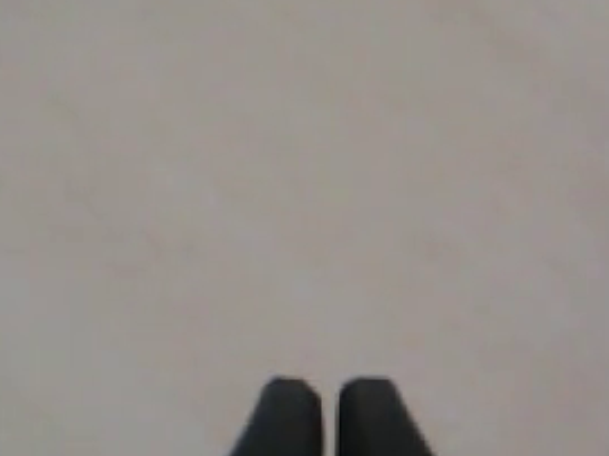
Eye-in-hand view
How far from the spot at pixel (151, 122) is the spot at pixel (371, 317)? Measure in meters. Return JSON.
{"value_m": 0.114}

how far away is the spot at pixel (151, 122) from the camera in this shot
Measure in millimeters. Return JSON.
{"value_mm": 425}

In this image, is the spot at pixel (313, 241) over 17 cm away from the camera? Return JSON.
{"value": true}

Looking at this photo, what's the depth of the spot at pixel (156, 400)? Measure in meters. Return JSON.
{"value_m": 0.354}

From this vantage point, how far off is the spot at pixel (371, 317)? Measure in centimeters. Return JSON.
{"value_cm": 39.4}

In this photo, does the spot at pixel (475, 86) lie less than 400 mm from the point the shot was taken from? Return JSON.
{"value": false}

